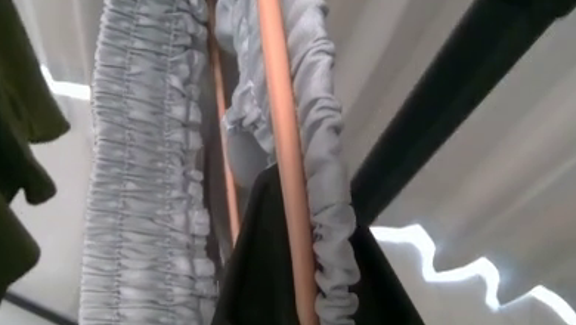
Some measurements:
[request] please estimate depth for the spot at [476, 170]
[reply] 1.10 metres, roughly.
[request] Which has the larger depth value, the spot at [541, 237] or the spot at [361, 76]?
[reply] The spot at [541, 237] is the farther one.
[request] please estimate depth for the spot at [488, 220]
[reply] The depth is 1.22 metres.
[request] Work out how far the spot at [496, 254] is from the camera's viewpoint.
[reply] 1.31 metres from the camera.
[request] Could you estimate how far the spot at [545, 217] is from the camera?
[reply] It's about 1.17 metres away.
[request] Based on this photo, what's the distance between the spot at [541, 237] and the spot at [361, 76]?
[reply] They're about 0.64 metres apart.
